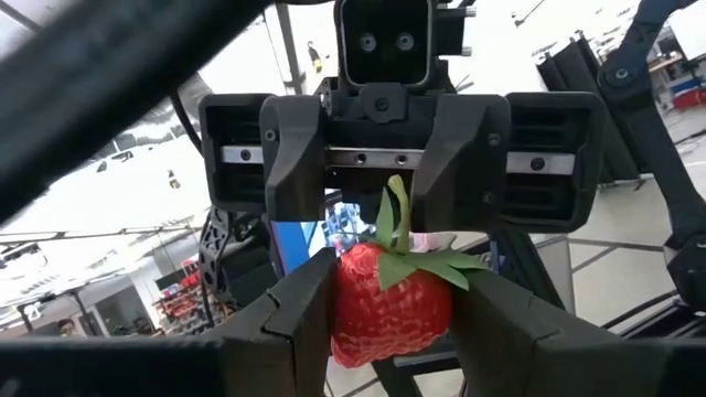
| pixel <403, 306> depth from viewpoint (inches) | 3 |
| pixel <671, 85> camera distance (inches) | 166 |
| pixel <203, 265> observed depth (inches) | 17 |
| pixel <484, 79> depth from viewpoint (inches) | 151 |
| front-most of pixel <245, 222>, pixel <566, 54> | pixel <245, 222> |
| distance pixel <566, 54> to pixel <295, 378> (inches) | 173 |
